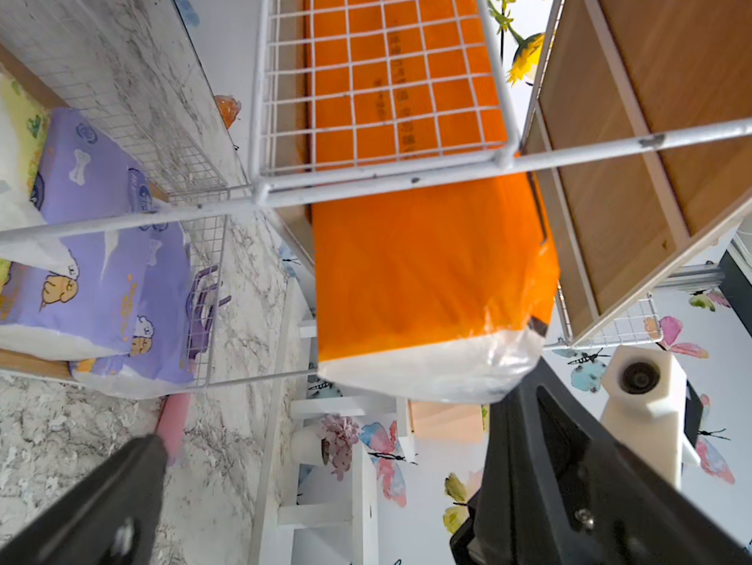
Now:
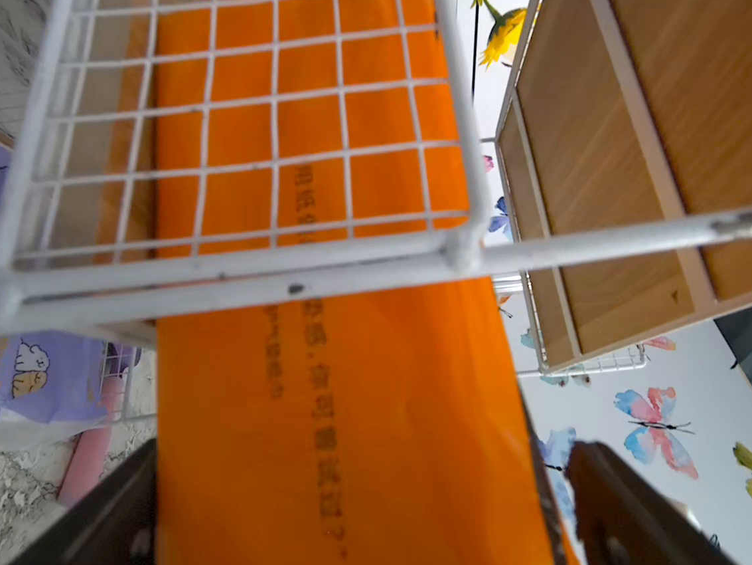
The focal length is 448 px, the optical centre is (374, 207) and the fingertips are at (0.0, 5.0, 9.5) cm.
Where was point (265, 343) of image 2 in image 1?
[394, 221]
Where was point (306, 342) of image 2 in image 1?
[413, 224]
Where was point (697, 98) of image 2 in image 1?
[670, 92]
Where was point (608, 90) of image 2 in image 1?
[609, 93]
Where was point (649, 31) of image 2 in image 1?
[636, 45]
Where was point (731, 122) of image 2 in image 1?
[691, 106]
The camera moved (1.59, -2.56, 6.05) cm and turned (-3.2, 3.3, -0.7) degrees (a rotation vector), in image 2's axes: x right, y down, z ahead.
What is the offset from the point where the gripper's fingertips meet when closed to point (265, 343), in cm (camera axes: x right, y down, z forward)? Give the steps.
Match in image 1: (394, 221)
Lens distortion: small
Corrected for the turn = (394, 221) rotated by (3.2, -3.3, 0.7) degrees = (368, 196)
Shift in y = 196 - 343 = -147 px
Pixels from centre = 196 - 207 = -11 px
Depth = (focal length × move down - pixels from centre × move ahead) / shift = (448 × (-2.56) - (-11) × 6.05) / (-147) = (-1146.88 - (-66.55)) / (-147) = -1080.33 / (-147) = 7.3 cm
Right of the camera = (x - centre x) × depth / focal length = (265 - 374) × 7.3 / 448 = -1.8 cm
Down from the camera = (y - centre y) × depth / focal length = (343 - 207) × 7.3 / 448 = 2.2 cm
From the fingertips = (right, down, depth) - fingertips = (-1.8, 2.2, 7.3) - (0.0, 5.0, 9.5) = (-1.8, -2.8, -2.2) cm
Between the fingers? no
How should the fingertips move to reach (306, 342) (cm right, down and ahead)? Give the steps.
Match in image 1: (413, 224)
Lens distortion: small
Corrected for the turn = (413, 224) rotated by (3.2, -3.3, 0.7) degrees = (387, 199)
Shift in y = 199 - 342 = -143 px
Pixels from centre = 199 - 207 = -8 px
Depth = (focal length × move down - pixels from centre × move ahead) / shift = (448 × (-2.56) - (-8) × 6.05) / (-143) = (-1146.88 - (-48.4)) / (-143) = -1098.48 / (-143) = 7.7 cm
Right of the camera = (x - centre x) × depth / focal length = (306 - 374) × 7.7 / 448 = -1.2 cm
Down from the camera = (y - centre y) × depth / focal length = (342 - 207) × 7.7 / 448 = 2.3 cm
From the fingertips = (right, down, depth) - fingertips = (-1.2, 2.3, 7.7) - (0.0, 5.0, 9.5) = (-1.2, -2.7, -1.8) cm
Between the fingers? no
